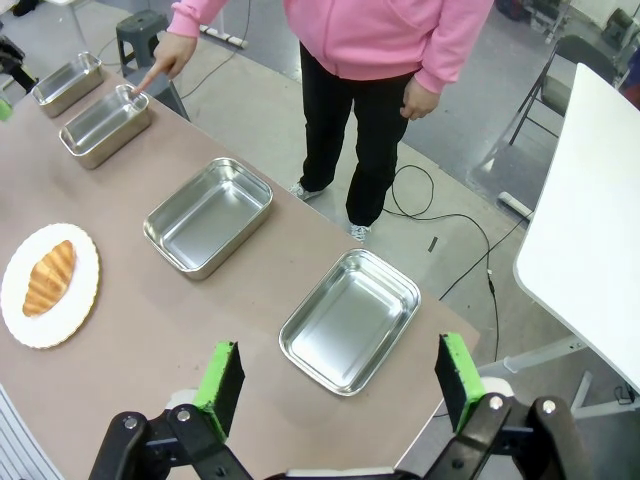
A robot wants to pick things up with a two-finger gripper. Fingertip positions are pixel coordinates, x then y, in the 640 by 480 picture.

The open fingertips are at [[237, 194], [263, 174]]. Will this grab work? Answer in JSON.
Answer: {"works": true}

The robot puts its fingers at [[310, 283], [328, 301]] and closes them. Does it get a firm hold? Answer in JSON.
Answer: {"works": true}

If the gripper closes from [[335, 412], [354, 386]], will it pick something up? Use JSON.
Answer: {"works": false, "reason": "finger_hits_object"}

